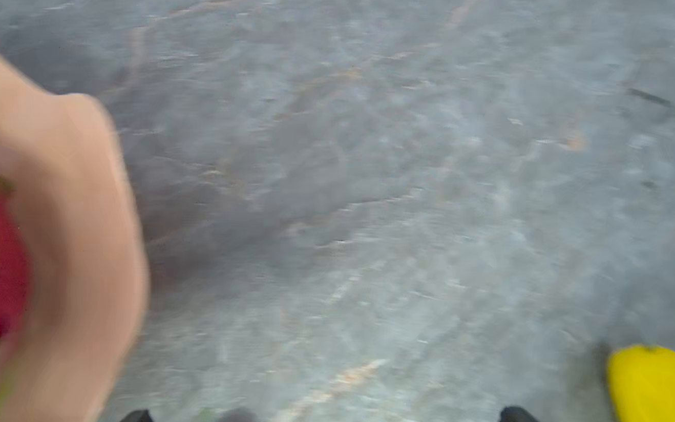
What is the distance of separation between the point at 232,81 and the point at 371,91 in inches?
4.27

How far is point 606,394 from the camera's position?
242mm

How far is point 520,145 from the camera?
0.931ft

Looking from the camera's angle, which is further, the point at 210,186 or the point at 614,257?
the point at 614,257

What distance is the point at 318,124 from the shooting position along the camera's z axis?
26.8cm

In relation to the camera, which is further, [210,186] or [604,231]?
[604,231]

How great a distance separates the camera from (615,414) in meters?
0.24

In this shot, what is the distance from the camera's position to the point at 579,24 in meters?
0.32

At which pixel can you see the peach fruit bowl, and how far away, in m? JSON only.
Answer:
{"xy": [70, 187], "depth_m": 0.188}

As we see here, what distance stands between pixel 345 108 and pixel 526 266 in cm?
17.3

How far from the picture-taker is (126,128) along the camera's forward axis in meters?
0.25

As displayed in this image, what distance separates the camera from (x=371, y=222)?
0.831 ft

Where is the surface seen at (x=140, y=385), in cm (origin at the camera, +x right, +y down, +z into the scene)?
(-12.6, 10.5, 20.6)

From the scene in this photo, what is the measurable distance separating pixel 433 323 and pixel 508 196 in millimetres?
109

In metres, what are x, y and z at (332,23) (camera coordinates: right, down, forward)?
(-0.005, -0.143, 0.292)

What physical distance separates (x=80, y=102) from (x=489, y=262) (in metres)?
0.27

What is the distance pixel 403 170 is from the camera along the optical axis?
267 mm
